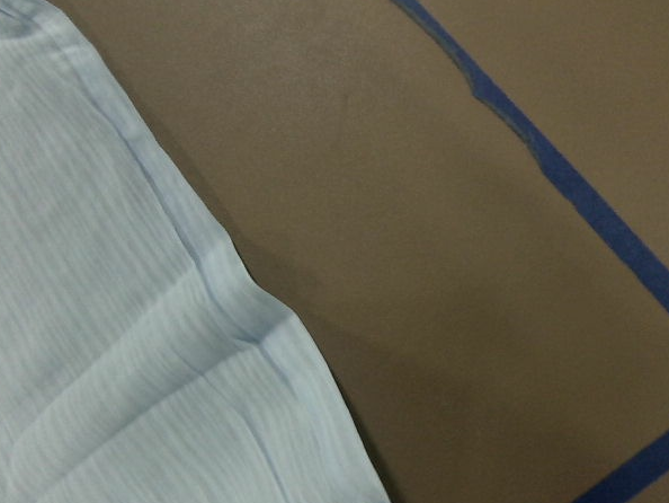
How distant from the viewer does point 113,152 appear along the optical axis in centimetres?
23.1

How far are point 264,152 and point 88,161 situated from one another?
8.1cm

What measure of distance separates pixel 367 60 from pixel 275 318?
0.369 ft

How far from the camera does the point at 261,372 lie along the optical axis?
20.0cm

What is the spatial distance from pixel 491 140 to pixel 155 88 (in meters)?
0.148

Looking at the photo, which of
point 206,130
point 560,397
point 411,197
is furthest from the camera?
point 206,130

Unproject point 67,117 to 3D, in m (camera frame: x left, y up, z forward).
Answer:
(0.121, 0.060, 0.238)

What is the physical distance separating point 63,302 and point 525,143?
20.1 centimetres

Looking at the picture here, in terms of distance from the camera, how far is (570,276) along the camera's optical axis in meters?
0.188

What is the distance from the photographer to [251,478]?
0.632 feet

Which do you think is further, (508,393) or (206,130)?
(206,130)

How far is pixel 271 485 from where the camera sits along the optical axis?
18.9cm

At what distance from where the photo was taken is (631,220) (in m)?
0.186

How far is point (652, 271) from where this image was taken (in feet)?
0.598

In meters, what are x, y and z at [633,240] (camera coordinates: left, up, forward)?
(-0.108, 0.004, 0.185)

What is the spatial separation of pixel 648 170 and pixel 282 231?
139 mm

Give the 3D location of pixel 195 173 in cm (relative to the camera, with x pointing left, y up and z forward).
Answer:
(6.0, 3.4, 22.5)

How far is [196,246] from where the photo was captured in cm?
21.6

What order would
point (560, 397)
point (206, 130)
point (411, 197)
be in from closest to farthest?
point (560, 397) < point (411, 197) < point (206, 130)

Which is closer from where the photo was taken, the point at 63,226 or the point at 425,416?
the point at 425,416

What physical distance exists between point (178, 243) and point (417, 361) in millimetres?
108

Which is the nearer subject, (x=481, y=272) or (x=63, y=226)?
(x=481, y=272)

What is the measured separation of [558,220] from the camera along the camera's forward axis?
0.192m
